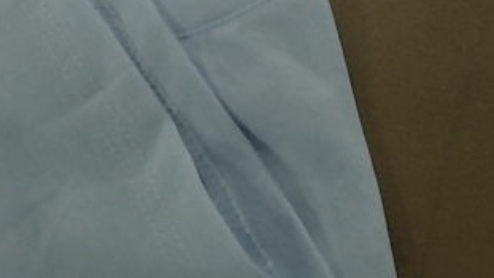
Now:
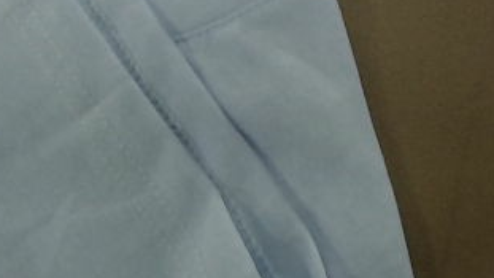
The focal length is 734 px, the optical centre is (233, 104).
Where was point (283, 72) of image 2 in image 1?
[277, 69]
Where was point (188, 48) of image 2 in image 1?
[189, 43]
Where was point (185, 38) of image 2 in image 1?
[186, 35]
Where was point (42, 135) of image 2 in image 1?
[50, 120]
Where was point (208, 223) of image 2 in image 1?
[204, 205]
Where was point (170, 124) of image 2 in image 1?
[171, 114]
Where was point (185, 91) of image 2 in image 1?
[185, 83]
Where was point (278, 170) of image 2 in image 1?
[270, 159]
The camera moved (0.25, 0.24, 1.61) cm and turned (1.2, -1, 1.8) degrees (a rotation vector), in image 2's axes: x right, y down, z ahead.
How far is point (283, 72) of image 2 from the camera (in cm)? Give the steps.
In image 1: (277, 69)
Lens distortion: small
Without the rotation = (277, 69) rotated by (-1.2, 1, -1.8) degrees = (289, 83)
Disparity in y = 83 - 72 = 11 px
Pixels from centre = 83 - 104 = -21 px
Depth = (focal length × move down - pixels from centre × move ahead) / disparity = (734 × 0.24 - (-21) × 1.61) / 11 = (176.16 - (-33.81)) / 11 = 209.97 / 11 = 19.1 cm
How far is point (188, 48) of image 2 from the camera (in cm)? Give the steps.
In image 1: (189, 43)
Lens distortion: small
Without the rotation = (189, 43) rotated by (-1.2, 1, -1.8) degrees = (200, 60)
Disparity in x = 200 - 188 = 12 px
Pixels from centre = 200 - 233 = -33 px
Depth = (focal length × move right - pixels from centre × move ahead) / disparity = (734 × 0.25 - (-33) × 1.61) / 12 = (183.5 - (-53.13)) / 12 = 236.63 / 12 = 19.7 cm
